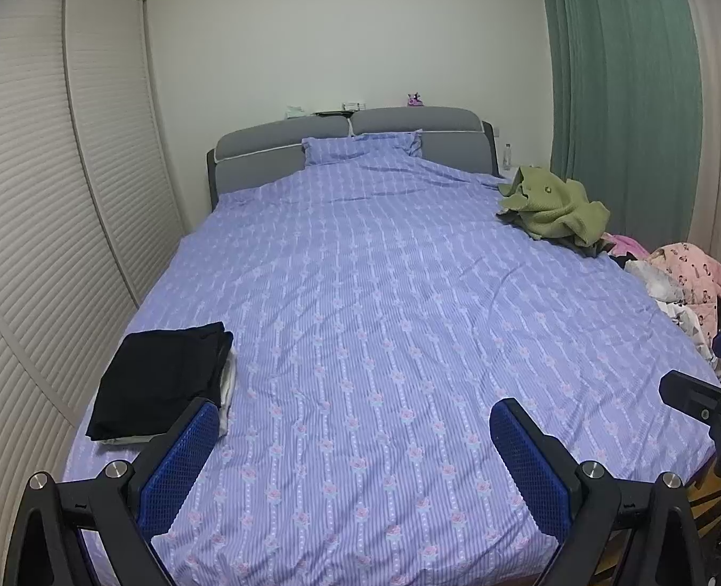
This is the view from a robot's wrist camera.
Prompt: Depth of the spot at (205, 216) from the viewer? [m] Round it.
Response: ~2.31 m.

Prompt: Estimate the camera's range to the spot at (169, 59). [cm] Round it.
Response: ~162 cm.

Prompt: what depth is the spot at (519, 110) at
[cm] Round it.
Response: ~201 cm.

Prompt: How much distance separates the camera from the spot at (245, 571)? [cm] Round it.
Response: ~35 cm.

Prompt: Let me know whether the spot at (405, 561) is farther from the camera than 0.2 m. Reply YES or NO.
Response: YES.

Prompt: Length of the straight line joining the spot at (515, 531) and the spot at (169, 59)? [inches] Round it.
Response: ~115 in.

